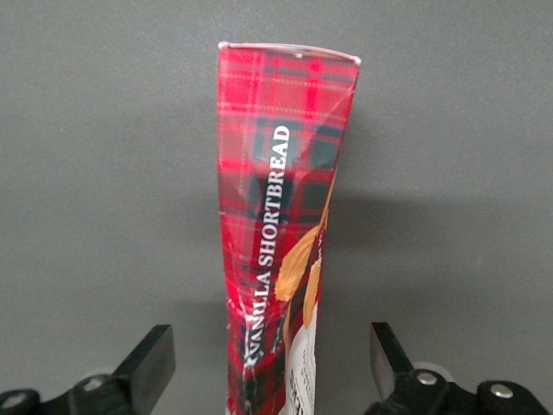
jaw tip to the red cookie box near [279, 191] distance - 8.4cm
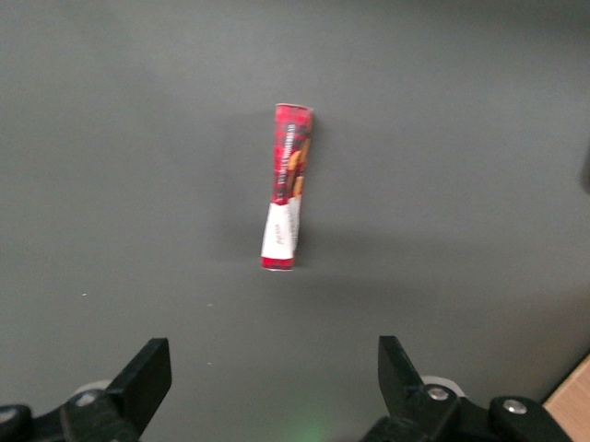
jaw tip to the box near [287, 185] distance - 29.7cm
